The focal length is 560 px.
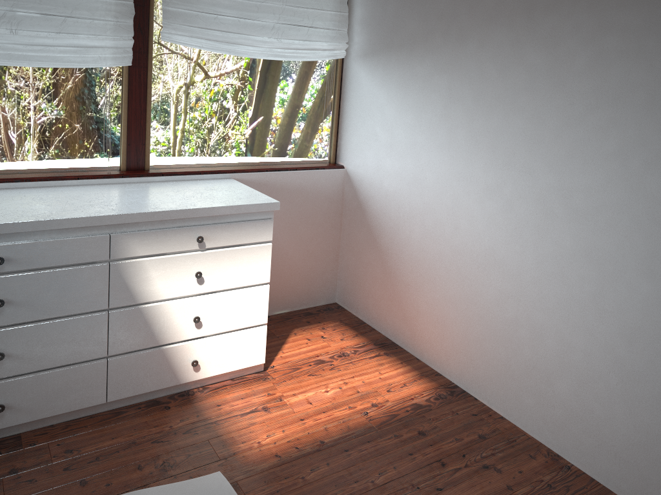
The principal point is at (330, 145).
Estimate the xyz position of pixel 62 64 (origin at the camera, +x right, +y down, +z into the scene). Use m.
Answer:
(-1.27, -0.38, 2.68)

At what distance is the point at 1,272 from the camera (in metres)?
2.10

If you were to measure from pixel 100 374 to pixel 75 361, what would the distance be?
0.13 meters

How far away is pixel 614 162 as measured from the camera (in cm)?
214

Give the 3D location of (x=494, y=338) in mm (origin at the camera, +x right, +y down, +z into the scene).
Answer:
(768, 902, 2633)

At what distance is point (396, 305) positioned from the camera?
3.23 metres

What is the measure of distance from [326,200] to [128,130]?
129 cm

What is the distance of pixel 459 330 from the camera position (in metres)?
2.82

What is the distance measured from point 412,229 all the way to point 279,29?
1370 mm

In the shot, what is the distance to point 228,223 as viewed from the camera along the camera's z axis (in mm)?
2581

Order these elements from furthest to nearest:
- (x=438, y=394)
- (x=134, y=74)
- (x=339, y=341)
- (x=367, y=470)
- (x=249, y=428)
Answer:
(x=339, y=341), (x=134, y=74), (x=438, y=394), (x=249, y=428), (x=367, y=470)

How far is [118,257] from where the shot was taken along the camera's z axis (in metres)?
2.33

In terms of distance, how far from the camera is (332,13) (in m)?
3.45

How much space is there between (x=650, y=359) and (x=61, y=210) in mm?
2328

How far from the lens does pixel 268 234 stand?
270 cm

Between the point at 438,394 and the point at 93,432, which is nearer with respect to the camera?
the point at 93,432

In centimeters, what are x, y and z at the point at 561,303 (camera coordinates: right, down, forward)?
(96, 66, 234)

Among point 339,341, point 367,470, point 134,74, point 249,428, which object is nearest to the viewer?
point 367,470

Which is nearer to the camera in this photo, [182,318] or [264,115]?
[182,318]

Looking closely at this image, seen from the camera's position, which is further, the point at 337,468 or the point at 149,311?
the point at 149,311

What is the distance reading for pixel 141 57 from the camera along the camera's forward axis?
2.95 metres

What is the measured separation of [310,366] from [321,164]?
1.26m

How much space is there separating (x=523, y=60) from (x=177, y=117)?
182cm
